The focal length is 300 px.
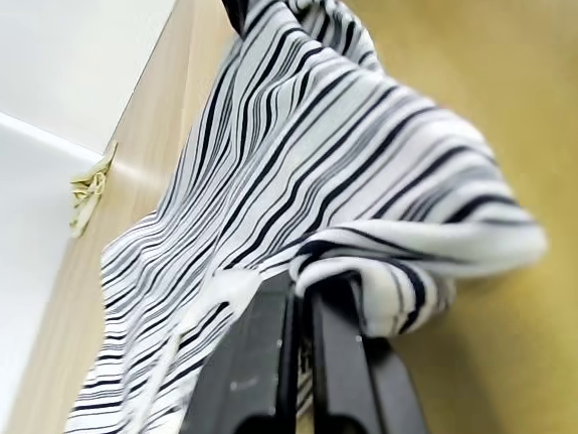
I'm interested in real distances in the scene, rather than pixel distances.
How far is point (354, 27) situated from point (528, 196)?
0.101 metres

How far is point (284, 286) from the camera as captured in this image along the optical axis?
0.073 m

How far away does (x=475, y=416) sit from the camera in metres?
0.082

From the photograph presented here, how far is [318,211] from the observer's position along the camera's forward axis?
0.115 m

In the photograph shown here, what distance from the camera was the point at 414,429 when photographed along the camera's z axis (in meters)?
0.047

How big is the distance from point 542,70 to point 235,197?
13.6 cm

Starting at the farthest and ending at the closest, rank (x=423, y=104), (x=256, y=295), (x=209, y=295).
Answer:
(x=209, y=295) → (x=423, y=104) → (x=256, y=295)

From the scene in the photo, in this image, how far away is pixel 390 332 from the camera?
73 mm

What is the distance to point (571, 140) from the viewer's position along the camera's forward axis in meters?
0.090

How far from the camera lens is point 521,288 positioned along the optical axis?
85 mm

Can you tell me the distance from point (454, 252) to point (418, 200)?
1.8 cm

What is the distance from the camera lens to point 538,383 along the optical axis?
7.5 cm

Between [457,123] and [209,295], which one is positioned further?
[209,295]

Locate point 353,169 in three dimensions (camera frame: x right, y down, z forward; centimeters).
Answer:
(2.3, -1.7, 10.9)

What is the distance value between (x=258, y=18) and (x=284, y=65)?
0.127 ft

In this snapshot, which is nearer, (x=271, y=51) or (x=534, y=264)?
(x=534, y=264)

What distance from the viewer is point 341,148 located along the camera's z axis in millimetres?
116

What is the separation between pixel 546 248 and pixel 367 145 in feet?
0.202

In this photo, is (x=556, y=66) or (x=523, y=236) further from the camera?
(x=556, y=66)

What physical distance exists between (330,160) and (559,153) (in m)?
0.072

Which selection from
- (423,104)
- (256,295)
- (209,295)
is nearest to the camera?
(256,295)

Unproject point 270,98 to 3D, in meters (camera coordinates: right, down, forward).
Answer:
(-0.009, -0.057, 0.154)

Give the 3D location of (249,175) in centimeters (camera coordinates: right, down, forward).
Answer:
(-2.0, -2.1, 15.9)
